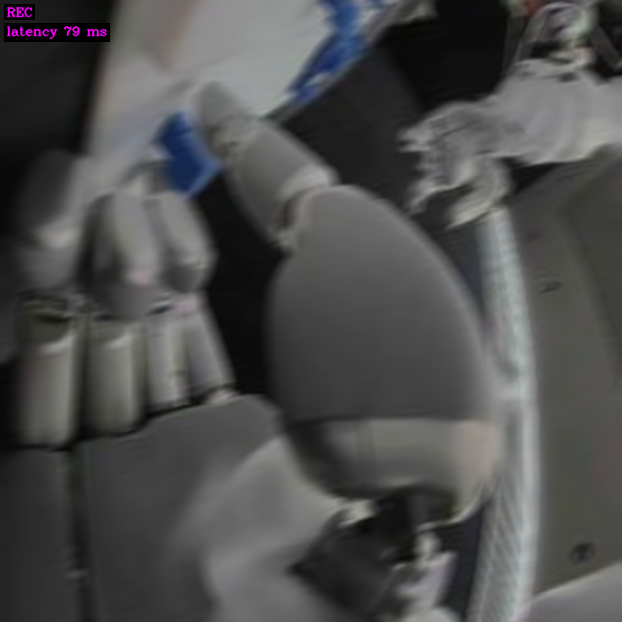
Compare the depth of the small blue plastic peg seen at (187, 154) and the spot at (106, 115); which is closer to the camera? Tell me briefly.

Should be the spot at (106, 115).

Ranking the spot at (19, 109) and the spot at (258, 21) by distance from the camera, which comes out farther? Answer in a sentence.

The spot at (258, 21) is the more distant one.

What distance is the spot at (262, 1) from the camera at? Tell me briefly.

Around 2.3 inches.

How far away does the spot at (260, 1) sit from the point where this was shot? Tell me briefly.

Roughly 2.3 inches.

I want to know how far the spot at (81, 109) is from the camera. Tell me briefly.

2.4 inches.

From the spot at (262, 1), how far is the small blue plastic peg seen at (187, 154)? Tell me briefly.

About 2.3 inches.

